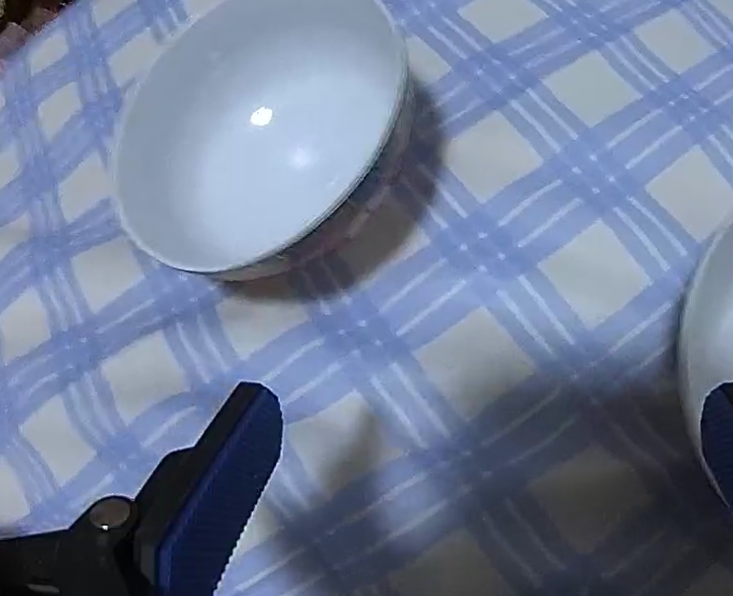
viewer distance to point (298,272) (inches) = 8
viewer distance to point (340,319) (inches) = 8
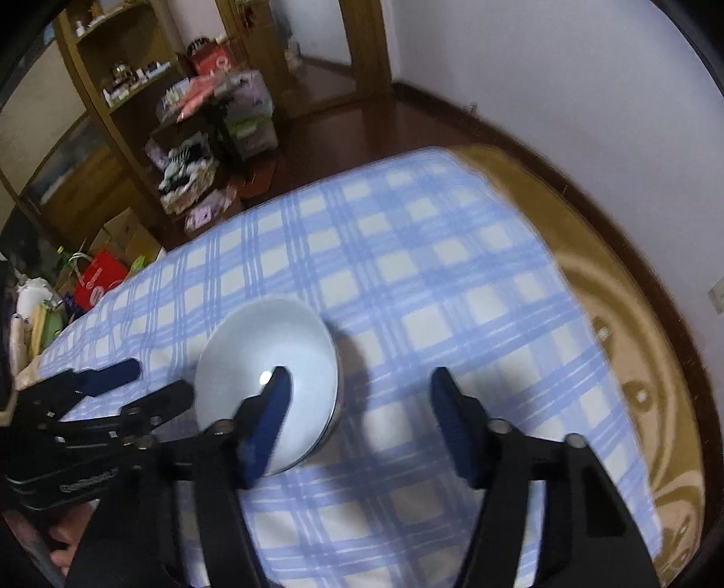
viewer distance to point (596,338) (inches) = 7
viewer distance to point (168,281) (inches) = 11
